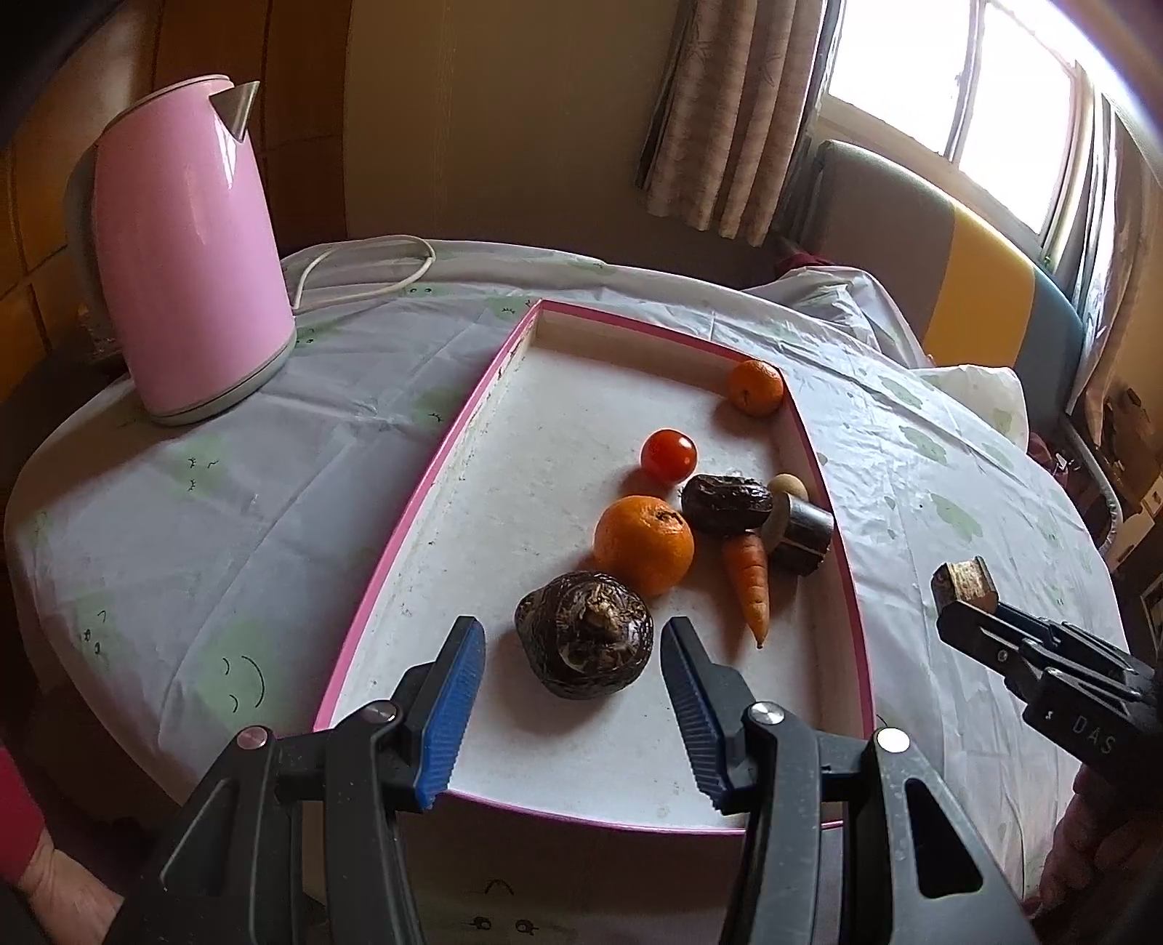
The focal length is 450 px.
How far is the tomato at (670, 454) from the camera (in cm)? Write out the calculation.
Real size ≈ 3.0 cm
Edge pixels: (647, 477), (688, 437)
Size in pixels = √((688 − 647)² + (477 − 437)²) = 57 px
Distance from the camera = focal length × real size ÷ size in pixels = 450 × 3.0 ÷ 57 = 23.7 cm
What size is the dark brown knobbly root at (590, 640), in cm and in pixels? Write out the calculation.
Real size ≈ 4.5 cm
Edge pixels: (564, 574), (611, 693)
Size in pixels = √((611 − 564)² + (693 − 574)²) = 128 px
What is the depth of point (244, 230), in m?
0.19
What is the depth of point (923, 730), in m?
0.15
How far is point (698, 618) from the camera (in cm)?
18.1
